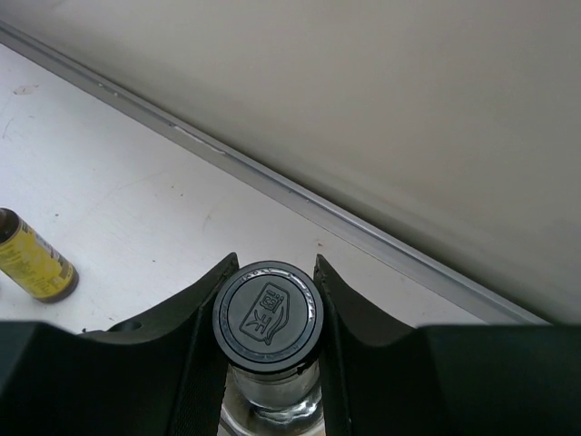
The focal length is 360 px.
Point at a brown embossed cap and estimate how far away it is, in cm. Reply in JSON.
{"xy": [269, 304], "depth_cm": 9.9}
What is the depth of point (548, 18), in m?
0.221
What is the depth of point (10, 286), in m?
0.357
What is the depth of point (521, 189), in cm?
30.5
